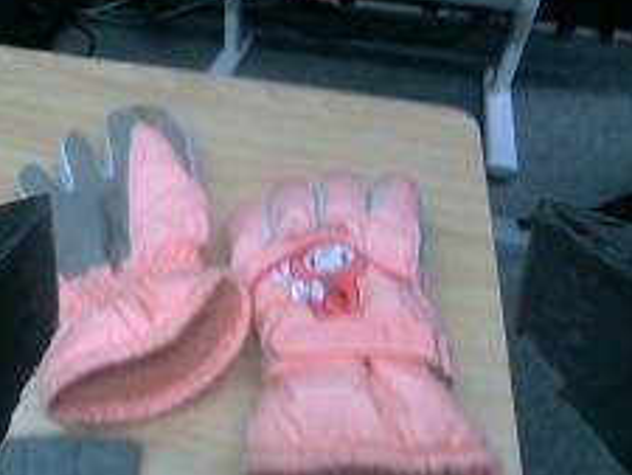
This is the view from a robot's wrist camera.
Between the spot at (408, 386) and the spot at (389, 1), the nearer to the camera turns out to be the spot at (408, 386).
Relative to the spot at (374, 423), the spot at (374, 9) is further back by 73.4 inches.
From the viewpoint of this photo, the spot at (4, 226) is 3.0 inches away.
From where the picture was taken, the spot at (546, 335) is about 3.7 inches away.
